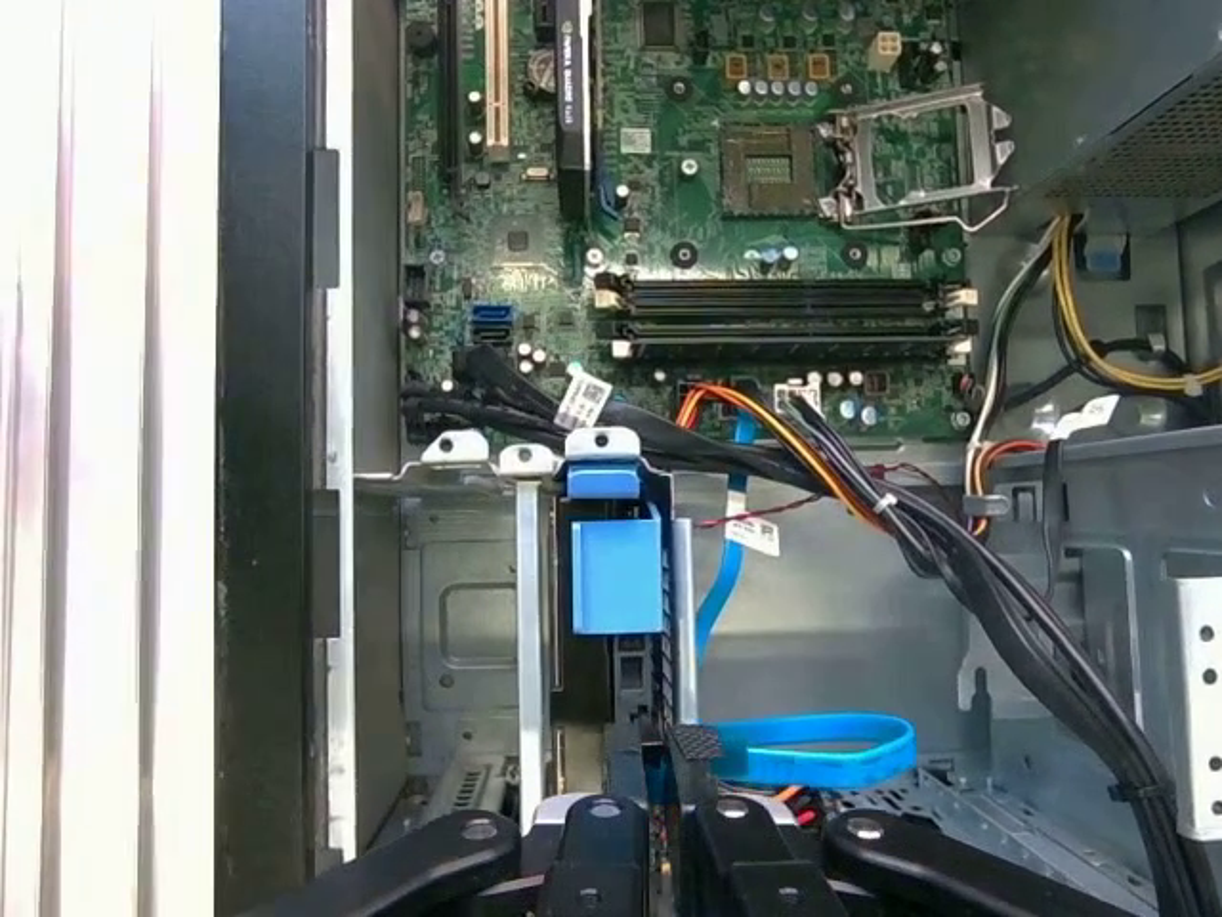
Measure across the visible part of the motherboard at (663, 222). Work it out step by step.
Actual size ~ 23.5 cm
Opposite edges: (403, 222), (953, 222)
Size in the image = 953 - 403 = 550 px
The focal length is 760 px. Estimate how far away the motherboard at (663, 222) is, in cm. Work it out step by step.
Depth = focal length * actual size / size in the image = 760 * 23.5 / 550 = 32.5 cm
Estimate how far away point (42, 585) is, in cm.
32.3
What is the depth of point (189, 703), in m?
0.322
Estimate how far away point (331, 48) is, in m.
0.169
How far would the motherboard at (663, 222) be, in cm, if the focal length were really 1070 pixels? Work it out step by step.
Depth = focal length * actual size / size in the image = 1070 * 23.5 / 550 = 45.7 cm
